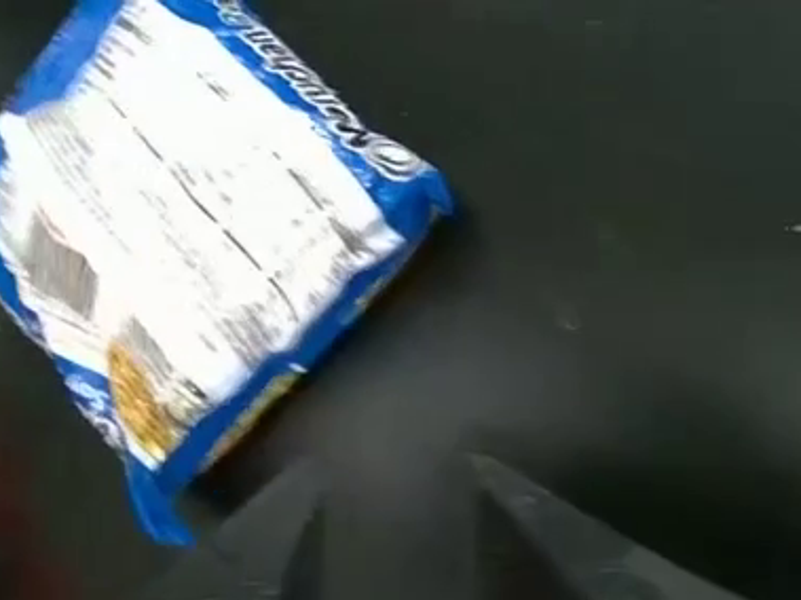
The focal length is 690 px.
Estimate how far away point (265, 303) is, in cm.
16.3
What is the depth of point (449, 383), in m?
0.17
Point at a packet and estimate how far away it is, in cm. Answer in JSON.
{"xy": [182, 212], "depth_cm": 17.2}
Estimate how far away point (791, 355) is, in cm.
13.5
